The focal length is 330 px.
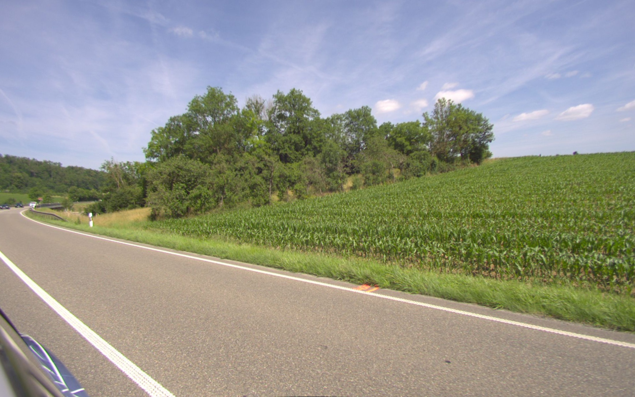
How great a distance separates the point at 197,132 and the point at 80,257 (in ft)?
200

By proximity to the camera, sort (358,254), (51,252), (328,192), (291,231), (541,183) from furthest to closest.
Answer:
(328,192)
(541,183)
(291,231)
(358,254)
(51,252)

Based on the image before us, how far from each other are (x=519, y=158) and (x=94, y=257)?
3083 inches

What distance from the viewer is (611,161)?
42.8 metres

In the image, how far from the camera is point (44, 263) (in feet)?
27.9

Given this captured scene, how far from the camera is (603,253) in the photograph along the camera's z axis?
28.4ft

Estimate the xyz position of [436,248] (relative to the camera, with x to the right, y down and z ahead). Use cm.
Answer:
(430, 174, 1150)

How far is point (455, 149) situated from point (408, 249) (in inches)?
2296

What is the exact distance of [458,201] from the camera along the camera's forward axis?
23.0 m

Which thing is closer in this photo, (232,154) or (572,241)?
(572,241)

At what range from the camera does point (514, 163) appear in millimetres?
59799

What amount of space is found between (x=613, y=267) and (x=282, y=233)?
44.3 feet

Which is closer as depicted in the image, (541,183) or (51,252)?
(51,252)

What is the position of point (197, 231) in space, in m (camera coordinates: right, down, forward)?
(-7.53, 2.17, 21.62)

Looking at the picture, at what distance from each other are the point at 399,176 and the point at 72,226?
50003mm

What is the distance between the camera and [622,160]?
140 feet

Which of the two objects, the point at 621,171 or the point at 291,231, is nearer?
the point at 291,231

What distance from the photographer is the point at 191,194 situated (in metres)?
35.6

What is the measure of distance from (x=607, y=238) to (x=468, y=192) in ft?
65.3

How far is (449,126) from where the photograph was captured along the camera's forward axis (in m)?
61.8

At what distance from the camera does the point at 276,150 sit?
6817cm

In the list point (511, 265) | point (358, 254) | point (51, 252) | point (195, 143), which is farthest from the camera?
point (195, 143)

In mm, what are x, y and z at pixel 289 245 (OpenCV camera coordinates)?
(-1044, 2081, 14645)
